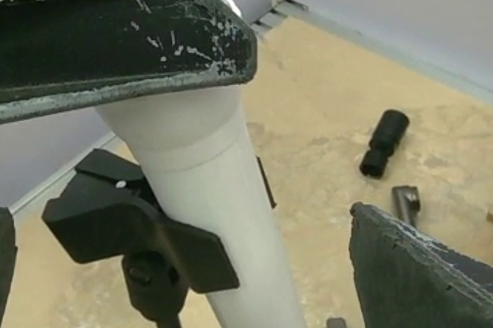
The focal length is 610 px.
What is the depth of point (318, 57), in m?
0.714
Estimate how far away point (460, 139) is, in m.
0.591
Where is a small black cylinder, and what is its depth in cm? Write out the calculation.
Position in the image: (395, 123)
Opposite edges: (367, 175), (399, 111)
Apparent size = √((399 - 367)² + (175 - 111)²) = 72 px
Physical size ≈ 7.3 cm
Distance from the camera = focal length × physical size / apparent size = 610 × 7.3 / 72 = 61.8 cm
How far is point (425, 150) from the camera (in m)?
0.591
